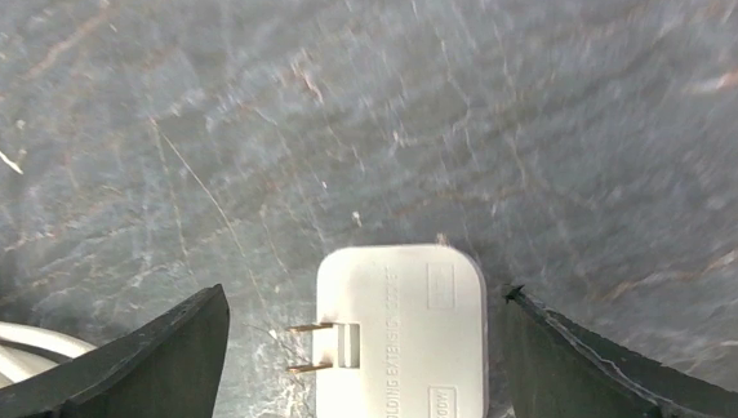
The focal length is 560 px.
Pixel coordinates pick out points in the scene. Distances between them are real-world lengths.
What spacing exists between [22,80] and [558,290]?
10.08 inches

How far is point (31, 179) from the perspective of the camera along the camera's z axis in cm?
25.4

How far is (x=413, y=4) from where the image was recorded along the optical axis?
0.208m

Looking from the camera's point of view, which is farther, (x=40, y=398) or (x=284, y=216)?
(x=284, y=216)

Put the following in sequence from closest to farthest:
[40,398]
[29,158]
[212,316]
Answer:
[40,398] < [212,316] < [29,158]

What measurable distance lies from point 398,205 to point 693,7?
11.3cm

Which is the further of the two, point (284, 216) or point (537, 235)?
point (284, 216)

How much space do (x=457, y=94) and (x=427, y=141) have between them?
1.9 cm

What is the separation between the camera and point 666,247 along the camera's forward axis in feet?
0.557

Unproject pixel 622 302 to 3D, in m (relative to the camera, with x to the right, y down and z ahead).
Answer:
(0.079, 0.029, 0.171)

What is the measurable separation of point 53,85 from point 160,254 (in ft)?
0.334

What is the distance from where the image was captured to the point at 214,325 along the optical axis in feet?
0.444

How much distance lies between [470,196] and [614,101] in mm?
55

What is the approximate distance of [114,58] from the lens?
0.249m

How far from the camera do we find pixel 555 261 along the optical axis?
0.587 ft

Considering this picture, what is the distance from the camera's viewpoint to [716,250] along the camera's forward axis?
166 millimetres

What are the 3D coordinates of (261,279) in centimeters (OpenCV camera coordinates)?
(-4.1, 2.7, 21.0)

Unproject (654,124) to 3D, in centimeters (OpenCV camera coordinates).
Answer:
(9.0, -2.6, 17.7)

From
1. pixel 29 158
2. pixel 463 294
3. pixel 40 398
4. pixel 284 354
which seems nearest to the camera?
pixel 40 398

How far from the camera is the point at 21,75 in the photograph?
26.5 cm

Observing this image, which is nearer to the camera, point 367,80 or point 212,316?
point 212,316

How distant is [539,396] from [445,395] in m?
0.057

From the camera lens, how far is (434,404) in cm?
16.6
